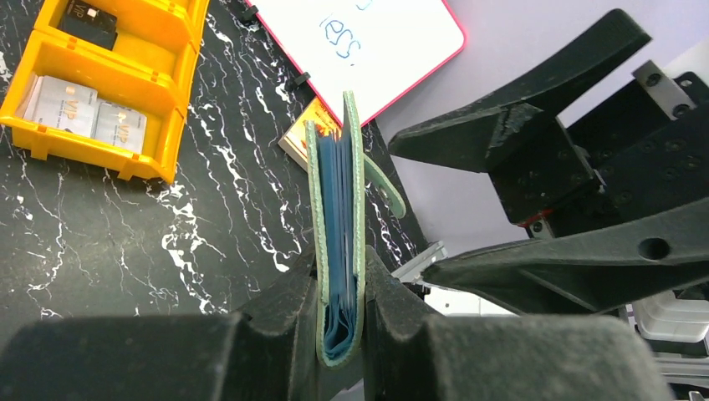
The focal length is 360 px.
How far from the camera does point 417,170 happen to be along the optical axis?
84.5 cm

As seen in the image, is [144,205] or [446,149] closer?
[446,149]

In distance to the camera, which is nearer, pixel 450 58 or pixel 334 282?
pixel 334 282

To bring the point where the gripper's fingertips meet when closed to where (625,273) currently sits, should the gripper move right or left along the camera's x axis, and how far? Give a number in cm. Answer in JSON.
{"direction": "right", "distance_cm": 11.8}

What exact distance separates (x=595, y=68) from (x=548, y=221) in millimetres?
80

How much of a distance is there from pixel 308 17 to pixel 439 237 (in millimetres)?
560

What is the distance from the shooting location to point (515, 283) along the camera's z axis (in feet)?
0.517

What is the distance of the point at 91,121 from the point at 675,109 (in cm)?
56.0

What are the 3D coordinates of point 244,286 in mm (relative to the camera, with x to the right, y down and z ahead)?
(-157, 126, 548)

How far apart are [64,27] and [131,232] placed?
0.279 metres

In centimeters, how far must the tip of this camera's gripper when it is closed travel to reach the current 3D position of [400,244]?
66.8

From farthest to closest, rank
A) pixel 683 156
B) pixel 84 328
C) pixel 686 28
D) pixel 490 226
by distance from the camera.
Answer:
pixel 490 226, pixel 686 28, pixel 683 156, pixel 84 328

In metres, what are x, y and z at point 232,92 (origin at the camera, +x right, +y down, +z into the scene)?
(-0.201, -0.195, 0.628)

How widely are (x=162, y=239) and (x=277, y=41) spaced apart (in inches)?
17.08

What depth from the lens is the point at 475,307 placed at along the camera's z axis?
0.541 meters

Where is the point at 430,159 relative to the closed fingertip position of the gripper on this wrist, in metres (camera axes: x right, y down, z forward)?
(0.047, -0.041, 0.046)

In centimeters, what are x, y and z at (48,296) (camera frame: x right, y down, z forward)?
(-33.5, 10.4, 39.9)

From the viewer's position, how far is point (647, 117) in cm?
17.1

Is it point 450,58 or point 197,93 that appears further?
point 450,58

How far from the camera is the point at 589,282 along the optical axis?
156mm

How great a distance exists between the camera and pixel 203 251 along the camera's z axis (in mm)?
522

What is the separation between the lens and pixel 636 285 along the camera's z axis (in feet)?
0.479

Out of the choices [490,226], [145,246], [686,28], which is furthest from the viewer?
[490,226]

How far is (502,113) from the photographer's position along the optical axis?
0.174 metres

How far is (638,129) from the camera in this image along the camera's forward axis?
0.173 metres

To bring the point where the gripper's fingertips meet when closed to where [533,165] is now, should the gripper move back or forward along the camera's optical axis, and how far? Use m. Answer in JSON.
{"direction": "forward", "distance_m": 0.049}

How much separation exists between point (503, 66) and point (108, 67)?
639mm
